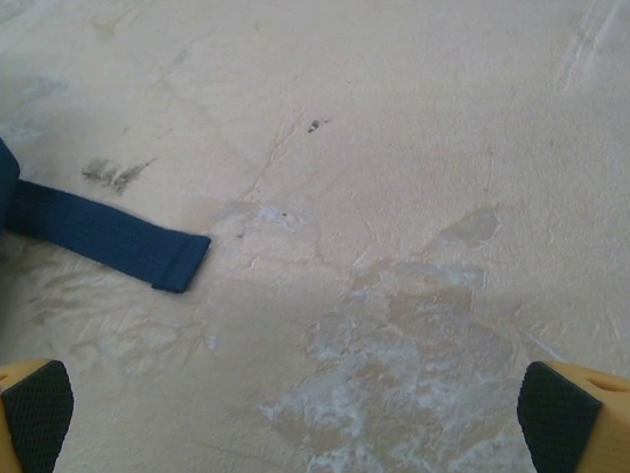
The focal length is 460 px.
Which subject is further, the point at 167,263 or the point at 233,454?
the point at 167,263

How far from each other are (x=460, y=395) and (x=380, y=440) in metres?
0.029

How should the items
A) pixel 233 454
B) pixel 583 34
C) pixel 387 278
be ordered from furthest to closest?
1. pixel 583 34
2. pixel 387 278
3. pixel 233 454

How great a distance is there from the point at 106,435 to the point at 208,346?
0.137ft

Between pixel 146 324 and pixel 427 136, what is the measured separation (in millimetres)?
146

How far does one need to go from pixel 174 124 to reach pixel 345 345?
142 mm

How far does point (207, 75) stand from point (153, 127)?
46 millimetres

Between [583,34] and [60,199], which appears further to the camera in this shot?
[583,34]

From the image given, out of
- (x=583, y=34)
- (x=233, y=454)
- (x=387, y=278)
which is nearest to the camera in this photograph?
(x=233, y=454)

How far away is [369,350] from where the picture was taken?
0.158m

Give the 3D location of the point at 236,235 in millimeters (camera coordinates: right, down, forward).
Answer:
(-32, -1, 187)

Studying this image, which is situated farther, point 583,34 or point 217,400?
point 583,34

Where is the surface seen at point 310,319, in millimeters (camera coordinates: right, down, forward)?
(-2, 29, 165)

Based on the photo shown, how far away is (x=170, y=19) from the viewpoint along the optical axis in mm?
285

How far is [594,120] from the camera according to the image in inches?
8.36

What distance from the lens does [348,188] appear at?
19.8 centimetres

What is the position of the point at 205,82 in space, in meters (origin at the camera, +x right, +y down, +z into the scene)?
(-0.060, -0.085, 0.246)

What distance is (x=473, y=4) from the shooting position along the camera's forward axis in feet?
0.895

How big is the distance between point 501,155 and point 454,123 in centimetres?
2.7

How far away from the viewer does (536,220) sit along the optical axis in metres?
0.184

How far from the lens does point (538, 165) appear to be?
199mm

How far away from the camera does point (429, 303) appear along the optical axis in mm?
167

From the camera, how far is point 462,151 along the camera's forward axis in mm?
206
